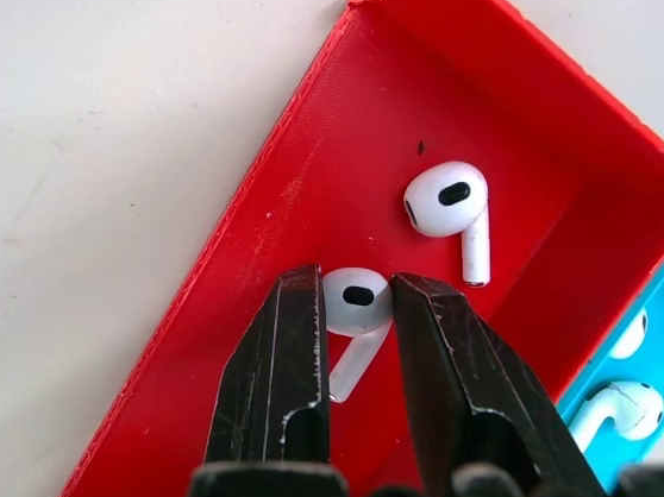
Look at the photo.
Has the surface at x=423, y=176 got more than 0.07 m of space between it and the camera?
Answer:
yep
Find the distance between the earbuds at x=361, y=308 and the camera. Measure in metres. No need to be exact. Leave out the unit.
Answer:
0.10
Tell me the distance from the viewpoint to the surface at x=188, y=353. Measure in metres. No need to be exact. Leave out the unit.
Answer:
0.11
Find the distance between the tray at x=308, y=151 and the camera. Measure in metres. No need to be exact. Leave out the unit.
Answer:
0.10
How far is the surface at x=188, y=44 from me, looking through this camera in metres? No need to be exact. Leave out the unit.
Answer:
0.10
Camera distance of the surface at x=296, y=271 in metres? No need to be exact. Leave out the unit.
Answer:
0.10
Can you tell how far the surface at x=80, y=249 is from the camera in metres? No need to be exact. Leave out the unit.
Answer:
0.10
